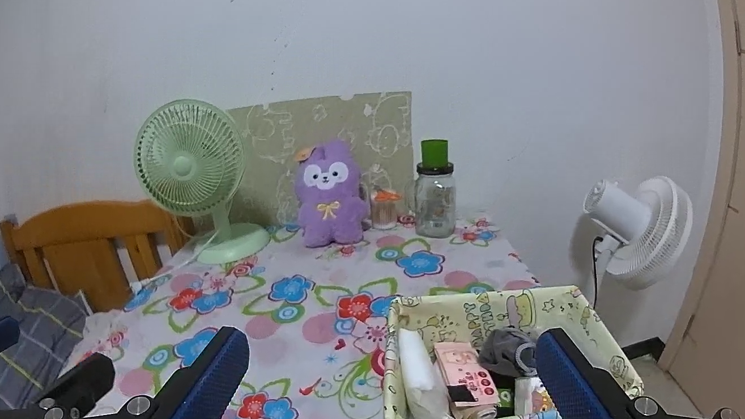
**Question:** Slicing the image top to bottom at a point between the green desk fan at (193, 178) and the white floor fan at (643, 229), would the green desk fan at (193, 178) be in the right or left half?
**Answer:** Left

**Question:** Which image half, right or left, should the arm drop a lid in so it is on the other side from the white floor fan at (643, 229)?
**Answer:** Left

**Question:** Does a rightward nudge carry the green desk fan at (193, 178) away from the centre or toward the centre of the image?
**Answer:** Toward the centre

